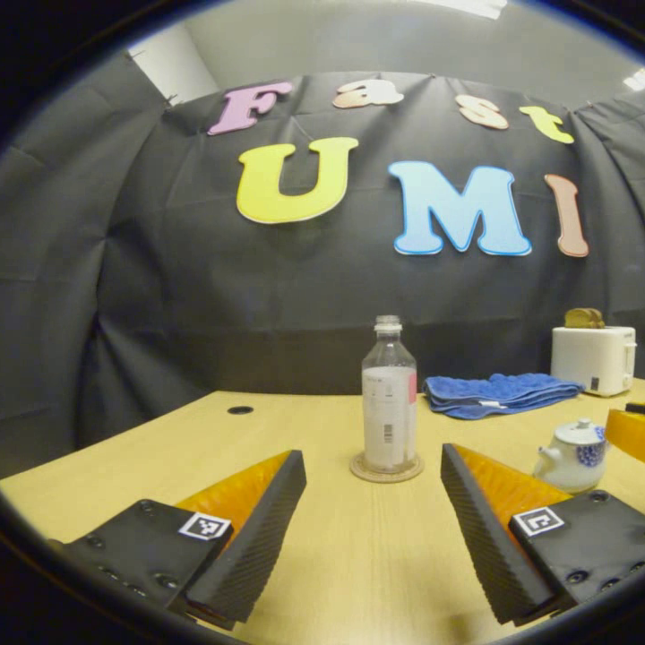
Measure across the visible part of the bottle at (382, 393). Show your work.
True size ~ 6.0 cm
Edges: (363, 394), (416, 393)
Size in the image = sqrt((416 - 363)**2 + (394 - 393)**2) = 53 px
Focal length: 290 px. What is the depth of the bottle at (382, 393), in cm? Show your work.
Depth = focal length * true size / size in the image = 290 * 6.0 / 53 = 32.8 cm
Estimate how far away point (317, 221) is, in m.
0.659
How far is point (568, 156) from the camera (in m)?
0.686
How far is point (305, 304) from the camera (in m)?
0.663
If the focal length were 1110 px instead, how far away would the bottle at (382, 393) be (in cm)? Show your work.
Depth = focal length * true size / size in the image = 1110 * 6.0 / 53 = 125.7 cm
